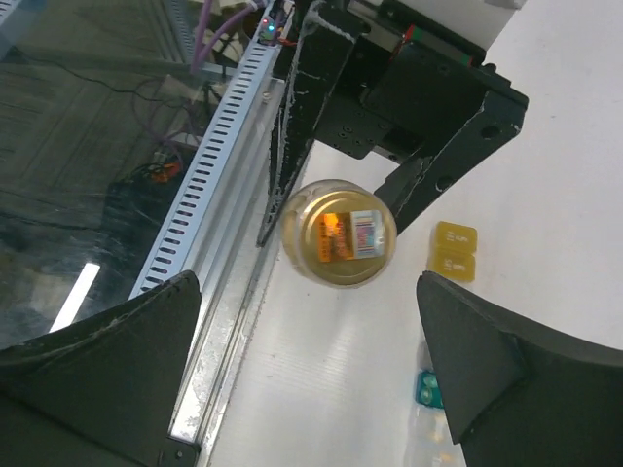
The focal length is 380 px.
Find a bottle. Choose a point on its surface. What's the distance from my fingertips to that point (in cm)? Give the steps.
Where the fingertips would meet: at (309, 281), depth ≈ 14.9 cm
Bottle: at (338, 229), depth ≈ 14.4 cm
Forward = object depth − fingertip depth = 14.4 − 14.9 = -0.5 cm
Right of the fingertips ≈ 1.1 cm
Down from the fingertips ≈ -2.0 cm
Straight-line distance = √(forward² + right² + down²) = √((-0.5)² + 1.1² + (-2.0)²) = 2.3 cm
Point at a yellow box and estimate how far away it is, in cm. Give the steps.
Pixel: (455, 237)
Opposite edges: (434, 233), (476, 241)
Apparent size = √((476 − 434)² + (241 − 233)²) = 43 px
Real size ≈ 4.2 cm
Distance = focal length × real size ÷ apparent size = 380 × 4.2 ÷ 43 = 37.1 cm
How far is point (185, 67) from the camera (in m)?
0.498
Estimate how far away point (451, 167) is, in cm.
17.9
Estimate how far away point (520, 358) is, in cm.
7.7
